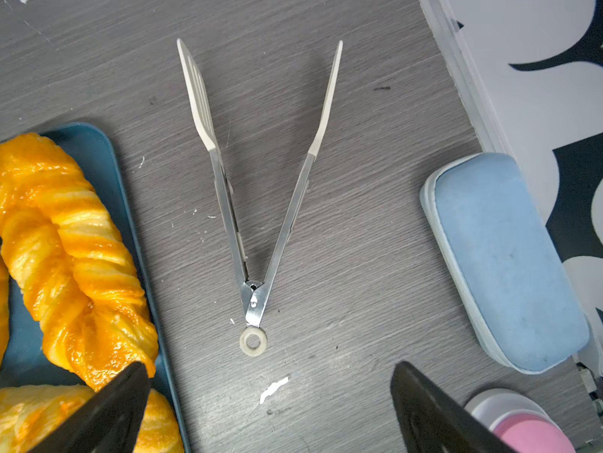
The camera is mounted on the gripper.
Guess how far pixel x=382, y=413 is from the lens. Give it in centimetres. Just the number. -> 25.1
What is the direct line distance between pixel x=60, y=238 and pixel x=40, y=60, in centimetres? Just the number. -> 19.0
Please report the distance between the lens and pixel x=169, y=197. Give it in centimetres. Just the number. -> 24.0
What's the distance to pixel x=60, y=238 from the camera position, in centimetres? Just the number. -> 19.2
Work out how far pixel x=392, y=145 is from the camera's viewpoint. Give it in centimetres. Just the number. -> 27.3
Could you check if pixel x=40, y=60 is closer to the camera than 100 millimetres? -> Nope
